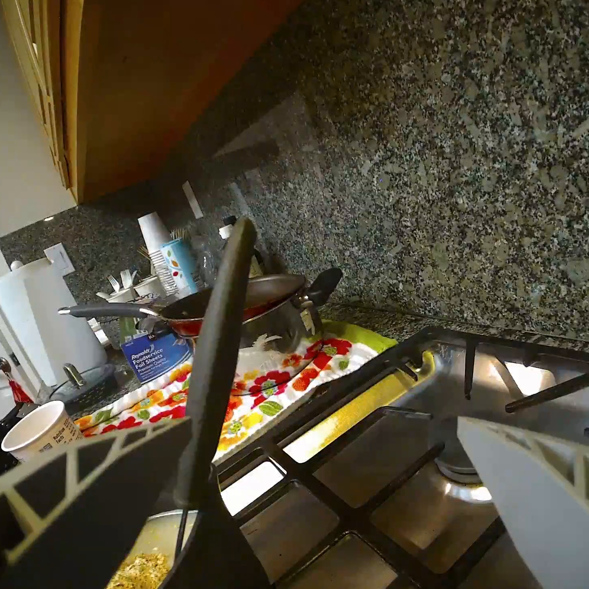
[request] Looking at the picture, what's the actual width of the handle located at column 218, row 344?
[reply] Close to 1.8 centimeters.
[request] Hey, which is nearer the camera, the cup located at column 45, row 434 or the handle located at column 218, row 344?
[reply] the handle
[request] Give me the longest visible dimension of the handle located at column 218, row 344.
[reply] Looks like 12.2 centimeters.
[request] Depth of the pot located at column 282, row 325 from the viewer?
[reply] Depth: 51.4 centimeters.
